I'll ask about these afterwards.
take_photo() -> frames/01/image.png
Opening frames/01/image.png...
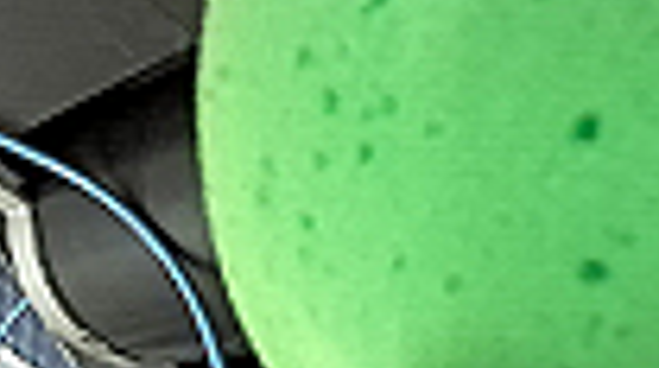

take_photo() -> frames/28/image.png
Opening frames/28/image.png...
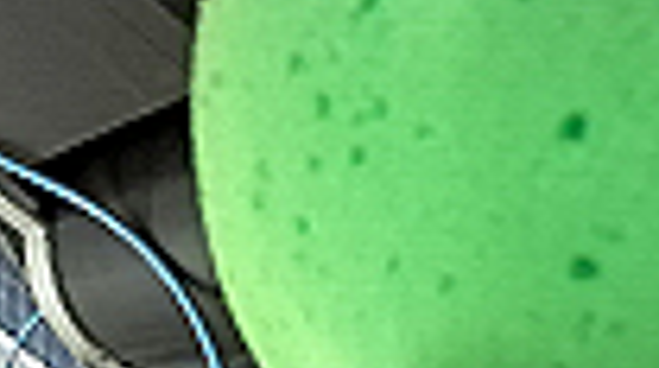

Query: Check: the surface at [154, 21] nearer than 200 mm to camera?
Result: Yes.
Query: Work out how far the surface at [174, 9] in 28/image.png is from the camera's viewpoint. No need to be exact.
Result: I'd estimate 140 mm.
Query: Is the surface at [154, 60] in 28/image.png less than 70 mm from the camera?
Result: No.
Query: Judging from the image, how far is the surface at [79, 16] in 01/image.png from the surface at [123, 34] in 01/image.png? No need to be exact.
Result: Somewhere around 12 mm.
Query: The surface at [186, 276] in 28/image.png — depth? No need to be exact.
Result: Roughly 194 mm from the viewpoint.
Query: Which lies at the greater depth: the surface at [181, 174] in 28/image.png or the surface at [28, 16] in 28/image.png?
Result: It's the surface at [181, 174] in 28/image.png.
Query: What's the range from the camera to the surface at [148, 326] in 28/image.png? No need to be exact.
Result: 219 mm or so.
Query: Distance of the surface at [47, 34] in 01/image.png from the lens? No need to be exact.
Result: Its depth is about 160 mm.
